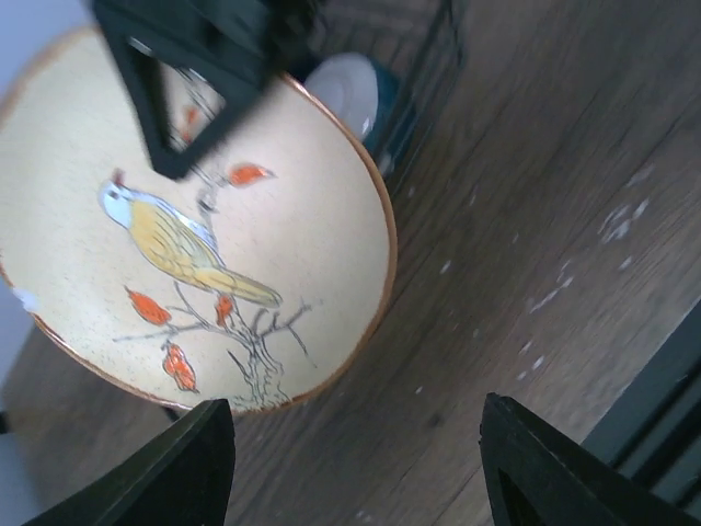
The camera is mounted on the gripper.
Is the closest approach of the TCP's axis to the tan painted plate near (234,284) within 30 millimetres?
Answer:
No
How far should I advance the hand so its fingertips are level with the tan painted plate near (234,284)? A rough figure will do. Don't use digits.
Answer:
One hundred twenty-nine millimetres
